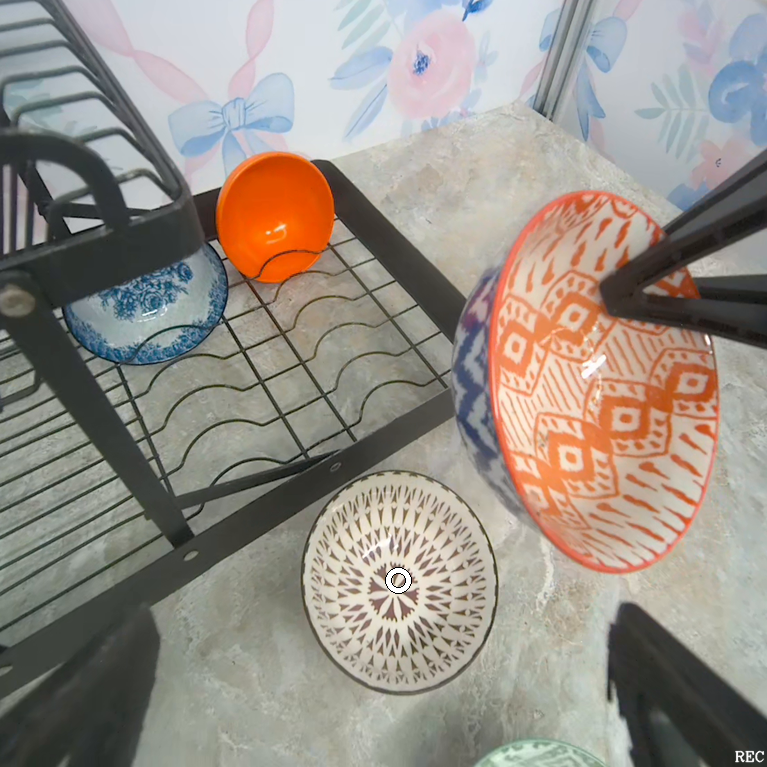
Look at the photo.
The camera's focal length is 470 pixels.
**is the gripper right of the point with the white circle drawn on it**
No

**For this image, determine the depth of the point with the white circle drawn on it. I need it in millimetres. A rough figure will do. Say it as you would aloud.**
Three hundred ten millimetres

